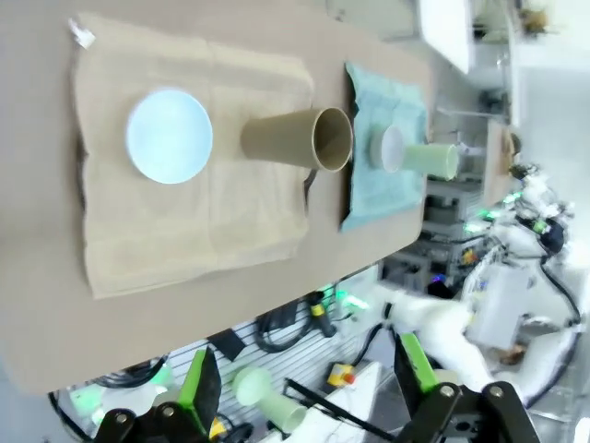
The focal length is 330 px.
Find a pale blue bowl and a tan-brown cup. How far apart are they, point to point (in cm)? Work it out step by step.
Pale blue bowl: at (171, 136), depth: about 38.7 cm
Tan-brown cup: at (297, 140), depth: about 41.1 cm
Difference across the image: about 15.7 cm
Depth difference = 41.1 - 38.7 = 2.4 cm
Total distance = sqrt(difference across the image^2 + depth difference^2) = sqrt(15.7^2 + 2.4^2) = 15.9 cm
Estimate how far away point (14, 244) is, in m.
0.303
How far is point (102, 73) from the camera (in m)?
0.330
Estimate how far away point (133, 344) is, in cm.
44.9
